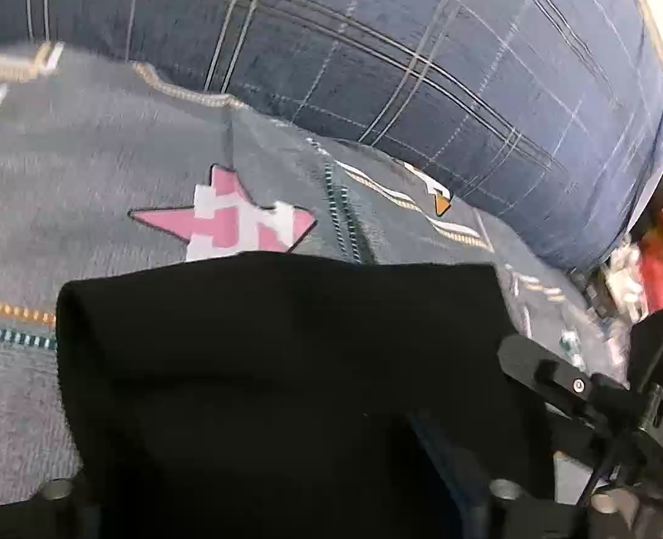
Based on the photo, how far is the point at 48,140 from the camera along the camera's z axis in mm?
141

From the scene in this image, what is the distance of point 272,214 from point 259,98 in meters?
0.140

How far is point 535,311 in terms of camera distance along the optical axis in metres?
0.369

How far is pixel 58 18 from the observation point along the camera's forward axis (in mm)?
172

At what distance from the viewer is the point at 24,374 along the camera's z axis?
93 millimetres

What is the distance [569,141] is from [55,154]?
53.3cm

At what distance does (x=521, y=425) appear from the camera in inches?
5.65

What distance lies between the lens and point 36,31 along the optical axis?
0.559 feet

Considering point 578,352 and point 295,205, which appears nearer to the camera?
point 295,205

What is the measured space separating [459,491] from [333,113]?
1.007ft

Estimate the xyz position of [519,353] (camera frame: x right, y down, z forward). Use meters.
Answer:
(0.087, 0.036, 0.155)

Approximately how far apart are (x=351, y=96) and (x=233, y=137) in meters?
0.130

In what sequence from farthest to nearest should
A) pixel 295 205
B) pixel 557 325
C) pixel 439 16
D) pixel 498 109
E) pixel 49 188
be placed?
pixel 557 325, pixel 498 109, pixel 439 16, pixel 295 205, pixel 49 188

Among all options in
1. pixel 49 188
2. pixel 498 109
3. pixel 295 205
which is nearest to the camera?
pixel 49 188

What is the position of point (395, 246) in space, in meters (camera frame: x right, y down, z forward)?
(0.045, -0.017, 0.262)

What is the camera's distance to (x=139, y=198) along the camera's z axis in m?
0.158

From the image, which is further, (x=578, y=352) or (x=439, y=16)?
(x=578, y=352)

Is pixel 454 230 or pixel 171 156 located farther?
pixel 454 230

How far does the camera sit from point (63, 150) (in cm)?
14.4

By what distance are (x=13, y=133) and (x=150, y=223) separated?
93 millimetres

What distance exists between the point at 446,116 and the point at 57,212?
337 mm

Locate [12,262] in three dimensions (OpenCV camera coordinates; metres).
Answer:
(-0.121, -0.006, 0.107)

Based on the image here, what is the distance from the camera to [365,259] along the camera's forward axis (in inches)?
9.09
